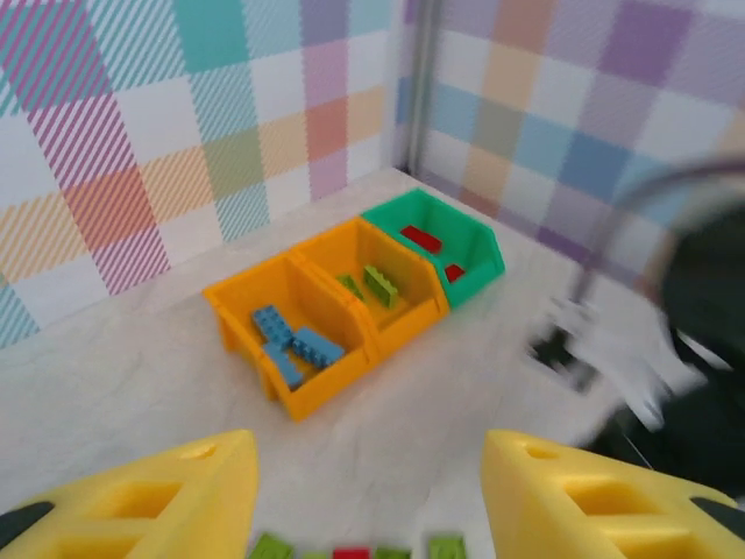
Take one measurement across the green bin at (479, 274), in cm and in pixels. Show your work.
Actual span ~ 18.5 cm
Edges: (402, 194), (487, 285)
Span in pixels = sqrt((487 - 402)**2 + (285 - 194)**2) = 125 px
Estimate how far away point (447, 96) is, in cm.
82.9
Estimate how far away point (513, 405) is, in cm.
51.5
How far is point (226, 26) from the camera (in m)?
0.549
